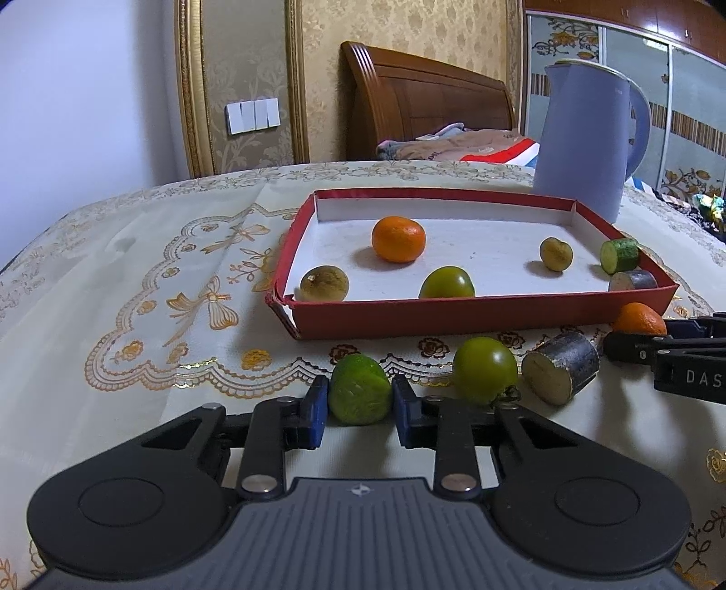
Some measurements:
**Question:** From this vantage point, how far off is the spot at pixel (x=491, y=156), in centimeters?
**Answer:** 120.1 centimeters.

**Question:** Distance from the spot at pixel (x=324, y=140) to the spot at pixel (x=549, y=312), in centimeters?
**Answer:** 111.4 centimeters.

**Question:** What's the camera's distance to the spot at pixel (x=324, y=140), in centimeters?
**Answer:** 111.2 centimeters.

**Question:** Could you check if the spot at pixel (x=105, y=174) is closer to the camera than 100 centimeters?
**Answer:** Yes.

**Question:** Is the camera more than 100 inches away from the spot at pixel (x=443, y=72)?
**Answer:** No.

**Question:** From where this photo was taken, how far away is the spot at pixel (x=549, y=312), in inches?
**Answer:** 7.7 inches.

